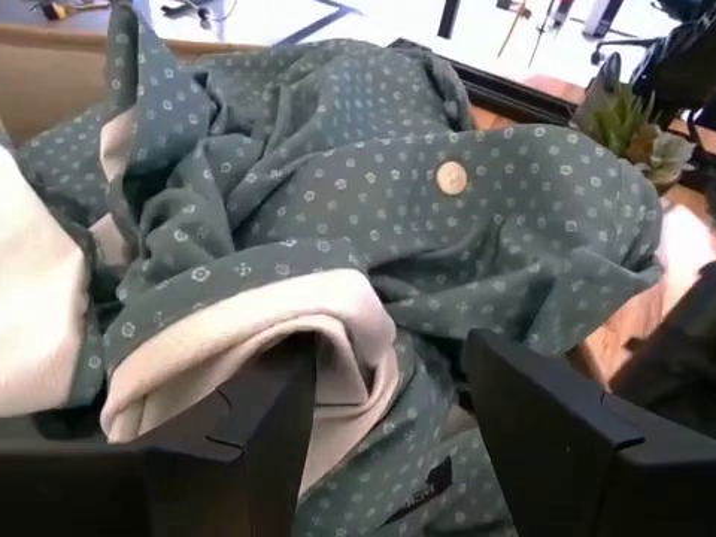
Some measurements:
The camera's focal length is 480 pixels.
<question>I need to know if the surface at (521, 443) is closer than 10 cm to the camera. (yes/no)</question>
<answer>yes</answer>
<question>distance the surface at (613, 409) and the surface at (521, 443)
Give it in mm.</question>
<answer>16</answer>
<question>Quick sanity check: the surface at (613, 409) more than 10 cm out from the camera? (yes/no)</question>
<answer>no</answer>
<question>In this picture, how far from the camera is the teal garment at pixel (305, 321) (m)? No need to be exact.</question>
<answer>0.09</answer>
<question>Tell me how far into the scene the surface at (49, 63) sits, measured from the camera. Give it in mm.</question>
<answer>259</answer>
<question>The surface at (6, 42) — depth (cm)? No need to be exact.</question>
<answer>25</answer>
